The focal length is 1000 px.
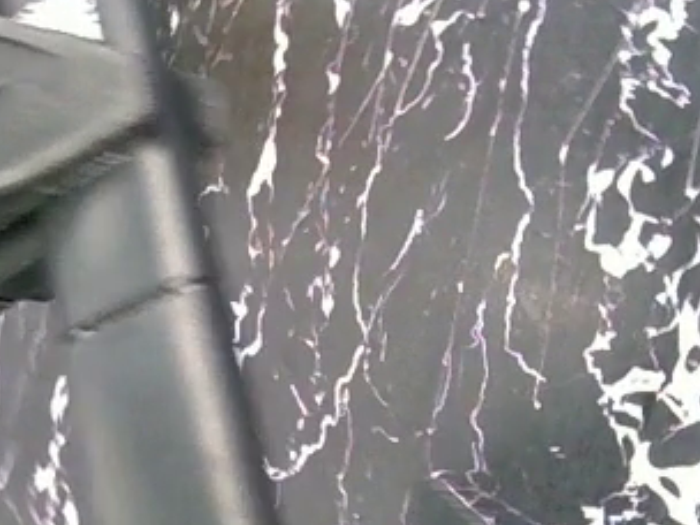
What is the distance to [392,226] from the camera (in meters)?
0.441

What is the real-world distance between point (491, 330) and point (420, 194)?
69 millimetres

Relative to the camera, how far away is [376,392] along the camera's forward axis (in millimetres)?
429

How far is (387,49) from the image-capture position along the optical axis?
0.462 metres

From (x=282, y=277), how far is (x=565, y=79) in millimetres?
153

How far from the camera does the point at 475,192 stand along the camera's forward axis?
1.369 ft

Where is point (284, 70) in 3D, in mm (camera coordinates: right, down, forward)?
(-34, -93, 503)

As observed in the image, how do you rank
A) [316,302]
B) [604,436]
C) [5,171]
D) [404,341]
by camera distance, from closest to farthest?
[5,171]
[604,436]
[404,341]
[316,302]

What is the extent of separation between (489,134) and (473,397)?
10.5 centimetres

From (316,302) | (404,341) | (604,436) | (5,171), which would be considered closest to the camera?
(5,171)

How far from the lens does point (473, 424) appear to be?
15.61 inches

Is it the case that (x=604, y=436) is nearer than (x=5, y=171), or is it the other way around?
(x=5, y=171)

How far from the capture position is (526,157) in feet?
1.333

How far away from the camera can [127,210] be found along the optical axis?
0.181 metres

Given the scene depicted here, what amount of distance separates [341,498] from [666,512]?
0.138 m

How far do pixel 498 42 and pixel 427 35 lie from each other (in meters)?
0.037

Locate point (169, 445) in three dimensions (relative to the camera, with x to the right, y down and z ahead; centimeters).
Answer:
(-3.1, 3.2, 16.8)

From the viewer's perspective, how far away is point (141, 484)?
0.557 ft

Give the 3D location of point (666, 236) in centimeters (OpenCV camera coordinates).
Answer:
(10.6, -0.8, 36.5)

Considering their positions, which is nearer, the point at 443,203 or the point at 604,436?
the point at 604,436

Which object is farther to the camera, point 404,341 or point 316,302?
point 316,302

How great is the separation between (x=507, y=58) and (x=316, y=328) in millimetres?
138

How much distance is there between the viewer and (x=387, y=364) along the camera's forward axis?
0.428 metres
